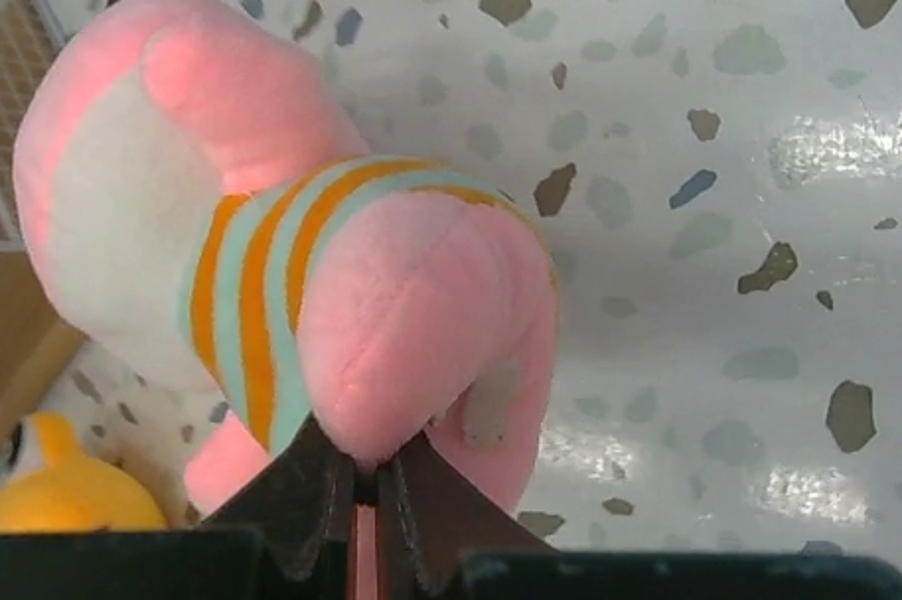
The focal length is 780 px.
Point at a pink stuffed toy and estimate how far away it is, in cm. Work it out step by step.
Pixel: (216, 225)
Opposite edges: (26, 119), (527, 477)
Size in the image = √((527 − 26)² + (477 − 119)²) = 616 px
Physical size ≈ 13.6 cm
Depth = focal length × physical size / size in the image = 780 × 13.6 / 616 = 17.2 cm
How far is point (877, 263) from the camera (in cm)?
21.4
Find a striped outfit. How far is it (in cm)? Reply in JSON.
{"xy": [265, 241], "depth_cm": 14.8}
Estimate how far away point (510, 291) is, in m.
0.12
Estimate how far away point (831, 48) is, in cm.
21.6
